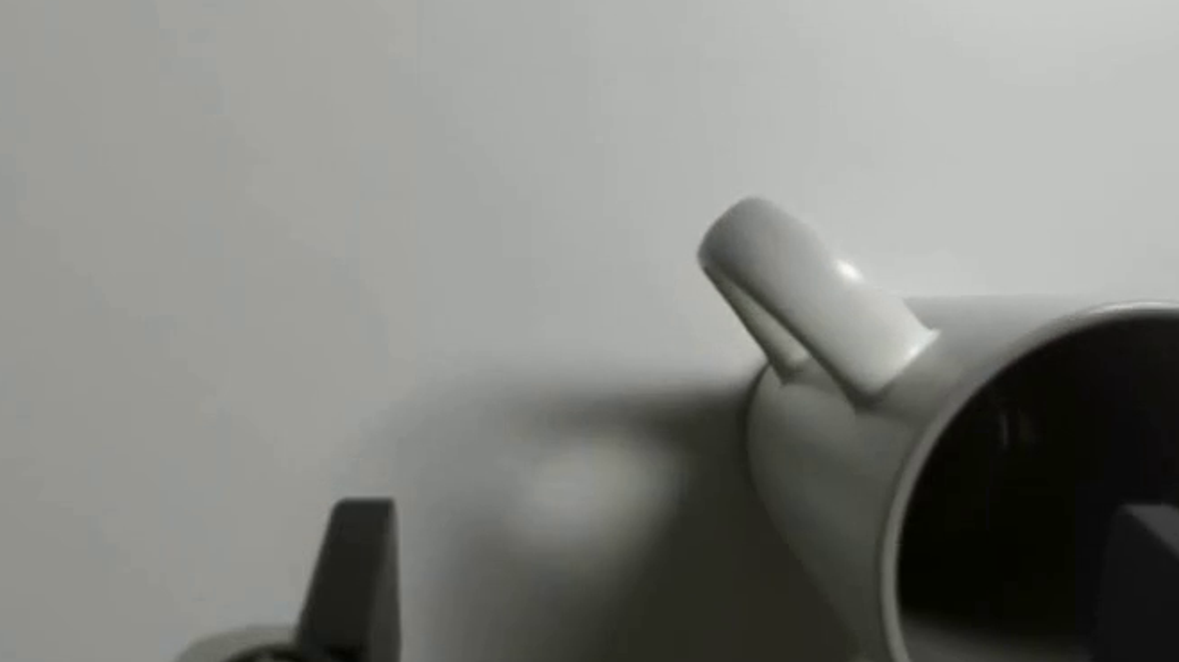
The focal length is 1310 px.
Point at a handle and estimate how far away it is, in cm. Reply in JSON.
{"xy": [816, 317], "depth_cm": 21.9}
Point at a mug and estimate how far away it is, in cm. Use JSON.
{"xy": [897, 487], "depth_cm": 19.5}
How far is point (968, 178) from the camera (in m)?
0.313
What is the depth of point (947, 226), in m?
0.315
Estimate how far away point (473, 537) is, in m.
0.320
